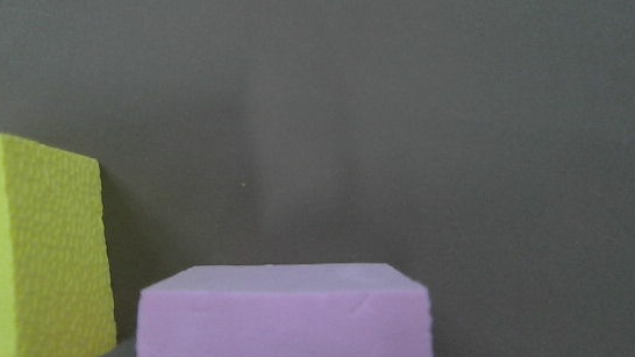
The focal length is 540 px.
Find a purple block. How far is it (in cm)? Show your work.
Position in the image: (269, 327)
Edges: (138, 327), (429, 327)
Span in the image = 429 - 138 = 291 px
Actual span ≈ 6.2 cm
Distance from the camera = focal length × actual span / span in the image = 540 × 6.2 / 291 = 11.5 cm
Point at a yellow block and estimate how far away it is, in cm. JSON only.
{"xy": [6, 298], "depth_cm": 12.0}
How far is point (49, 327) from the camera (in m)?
0.13
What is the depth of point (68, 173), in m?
0.16
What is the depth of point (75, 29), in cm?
19.5
